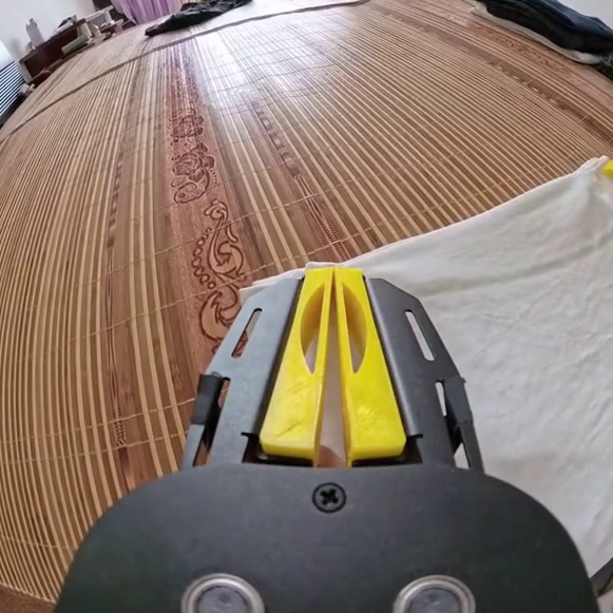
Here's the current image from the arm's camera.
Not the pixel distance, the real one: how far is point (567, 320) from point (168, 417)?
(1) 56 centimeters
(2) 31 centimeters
(2) 31 centimeters
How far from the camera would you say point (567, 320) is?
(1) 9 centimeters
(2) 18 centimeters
(2) 18 centimeters
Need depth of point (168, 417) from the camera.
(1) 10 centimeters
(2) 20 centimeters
(2) 20 centimeters
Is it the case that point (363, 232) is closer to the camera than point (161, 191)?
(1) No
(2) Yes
(2) Yes
